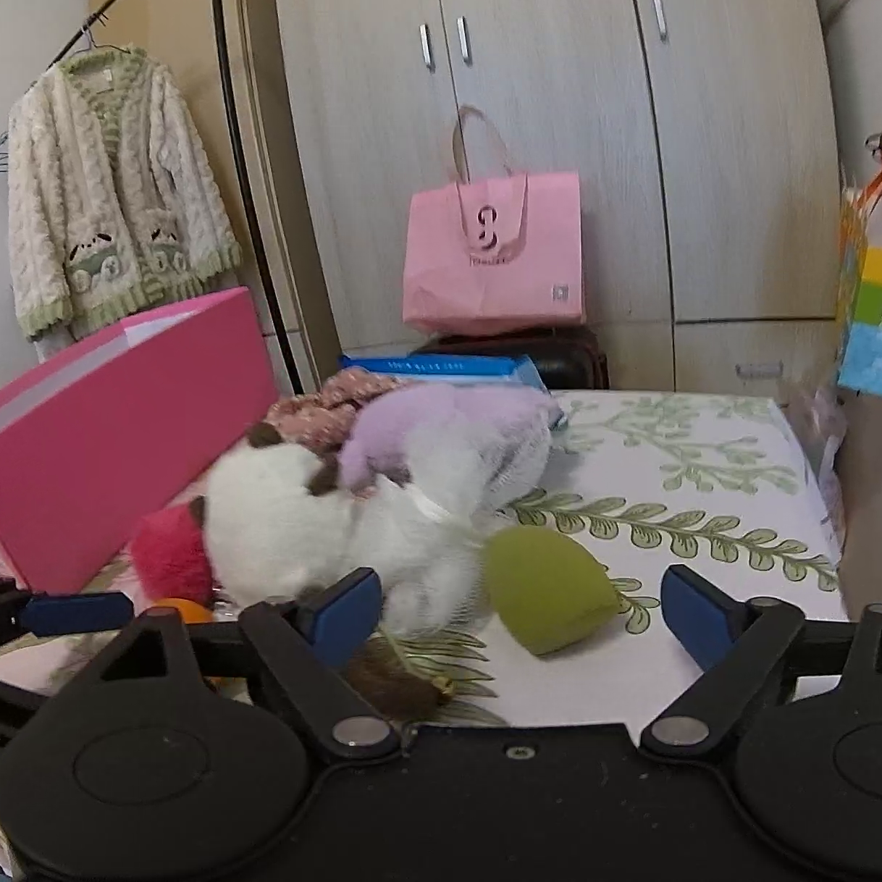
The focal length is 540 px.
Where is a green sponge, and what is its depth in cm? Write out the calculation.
Position in the image: (552, 596)
Edge pixels: (516, 527), (576, 641)
Apparent span = √((576 - 516)² + (641 - 527)²) = 129 px
Real span ≈ 4.6 cm
Depth = focal length · real span / apparent span = 540 · 4.6 / 129 = 19.3 cm
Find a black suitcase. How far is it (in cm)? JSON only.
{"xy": [568, 357], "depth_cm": 84.5}
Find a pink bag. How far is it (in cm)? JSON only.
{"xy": [492, 249], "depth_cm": 85.0}
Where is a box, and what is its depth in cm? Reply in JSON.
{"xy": [126, 445], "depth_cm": 28.2}
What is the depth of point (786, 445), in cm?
29.9
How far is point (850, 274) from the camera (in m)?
0.576
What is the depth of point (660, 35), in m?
0.705
